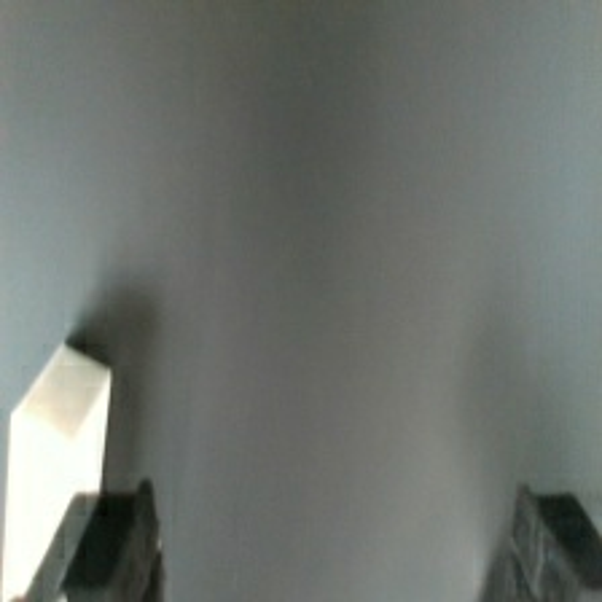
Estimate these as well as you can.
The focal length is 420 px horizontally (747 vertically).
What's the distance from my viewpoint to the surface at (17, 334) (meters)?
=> 0.171 m
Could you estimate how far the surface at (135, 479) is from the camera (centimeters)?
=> 18.2 cm
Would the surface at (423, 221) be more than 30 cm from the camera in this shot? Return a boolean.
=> false
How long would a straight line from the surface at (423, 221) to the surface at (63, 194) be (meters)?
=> 0.133 m
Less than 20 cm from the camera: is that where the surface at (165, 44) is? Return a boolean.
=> true
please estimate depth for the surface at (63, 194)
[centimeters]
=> 15.9 cm
